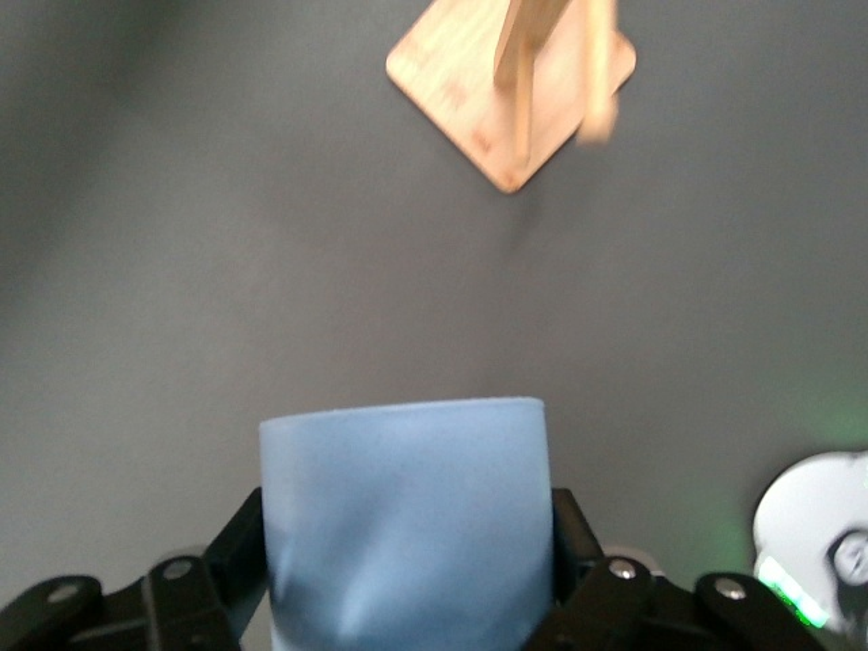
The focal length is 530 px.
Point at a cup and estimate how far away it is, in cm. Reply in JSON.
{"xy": [408, 511], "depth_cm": 10.9}
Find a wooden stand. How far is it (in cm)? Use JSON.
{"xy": [507, 73], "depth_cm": 42.7}
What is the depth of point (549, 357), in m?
0.528
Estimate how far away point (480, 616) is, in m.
0.111
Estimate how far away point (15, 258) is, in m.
0.521
